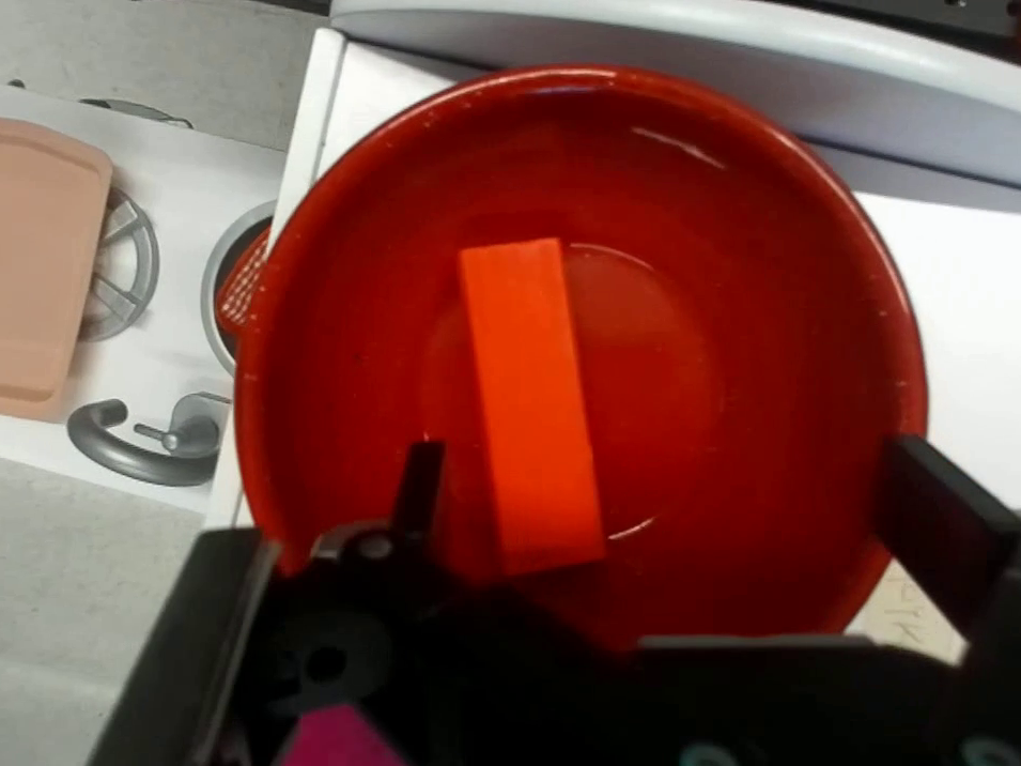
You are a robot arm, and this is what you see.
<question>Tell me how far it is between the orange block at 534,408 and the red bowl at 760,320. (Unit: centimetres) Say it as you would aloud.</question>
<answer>six centimetres</answer>
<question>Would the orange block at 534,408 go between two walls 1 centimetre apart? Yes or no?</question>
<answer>no</answer>
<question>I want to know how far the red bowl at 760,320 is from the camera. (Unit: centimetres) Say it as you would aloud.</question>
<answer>twenty centimetres</answer>
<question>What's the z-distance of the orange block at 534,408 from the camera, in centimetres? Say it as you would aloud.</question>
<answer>twenty-two centimetres</answer>
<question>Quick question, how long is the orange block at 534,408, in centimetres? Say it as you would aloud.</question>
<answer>nine centimetres</answer>
